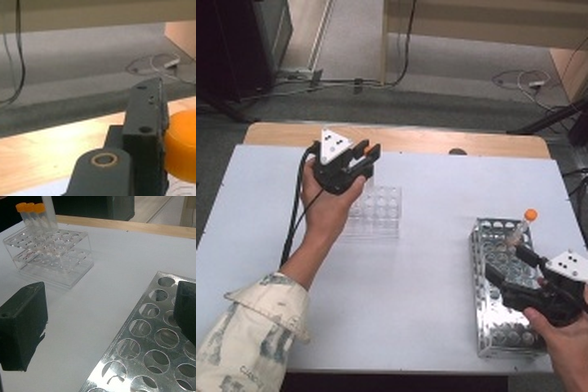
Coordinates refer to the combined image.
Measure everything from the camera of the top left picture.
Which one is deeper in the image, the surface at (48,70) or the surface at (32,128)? The surface at (48,70)
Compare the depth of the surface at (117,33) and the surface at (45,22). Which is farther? The surface at (117,33)
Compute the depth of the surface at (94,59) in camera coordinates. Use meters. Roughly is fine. Approx. 2.0 meters
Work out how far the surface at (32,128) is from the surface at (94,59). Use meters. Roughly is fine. Approx. 0.7 meters
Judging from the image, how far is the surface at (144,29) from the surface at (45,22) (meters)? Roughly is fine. Approx. 1.2 meters
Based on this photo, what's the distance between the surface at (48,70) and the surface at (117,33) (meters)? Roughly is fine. Approx. 0.7 meters
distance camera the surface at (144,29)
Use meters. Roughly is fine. Approx. 2.5 meters
